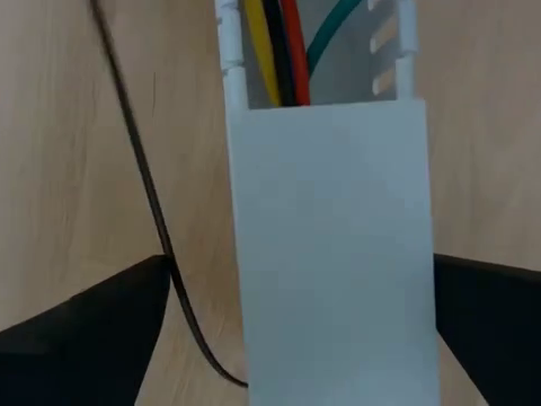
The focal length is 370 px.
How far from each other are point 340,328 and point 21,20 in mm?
144

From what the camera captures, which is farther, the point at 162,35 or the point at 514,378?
the point at 162,35

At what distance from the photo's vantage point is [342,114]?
3.27 inches

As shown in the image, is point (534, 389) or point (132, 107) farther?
point (132, 107)

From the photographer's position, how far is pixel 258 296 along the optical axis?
0.279ft

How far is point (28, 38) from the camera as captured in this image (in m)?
0.125

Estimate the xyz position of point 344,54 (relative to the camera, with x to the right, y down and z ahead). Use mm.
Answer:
(26, -52, 129)

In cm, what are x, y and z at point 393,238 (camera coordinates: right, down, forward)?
(2.9, 0.8, 8.6)

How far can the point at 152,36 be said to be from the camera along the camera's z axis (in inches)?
5.01

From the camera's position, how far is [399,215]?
0.086 m

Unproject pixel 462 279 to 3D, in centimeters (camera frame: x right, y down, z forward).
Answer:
(4.2, 1.7, 8.0)

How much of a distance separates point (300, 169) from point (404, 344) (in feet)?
0.161

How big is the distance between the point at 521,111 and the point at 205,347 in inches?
5.74

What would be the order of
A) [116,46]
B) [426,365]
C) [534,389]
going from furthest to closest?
[116,46], [426,365], [534,389]

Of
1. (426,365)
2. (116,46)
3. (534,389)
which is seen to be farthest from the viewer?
(116,46)

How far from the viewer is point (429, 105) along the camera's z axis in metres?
0.134

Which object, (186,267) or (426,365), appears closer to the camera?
(426,365)

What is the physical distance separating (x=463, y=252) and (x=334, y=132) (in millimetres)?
86

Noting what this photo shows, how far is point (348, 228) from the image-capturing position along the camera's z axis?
85 millimetres

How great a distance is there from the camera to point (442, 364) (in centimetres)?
13.9

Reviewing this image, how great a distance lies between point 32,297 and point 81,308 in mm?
83

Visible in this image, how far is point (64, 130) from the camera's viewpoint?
0.128 meters

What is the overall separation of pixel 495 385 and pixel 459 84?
10.2 cm
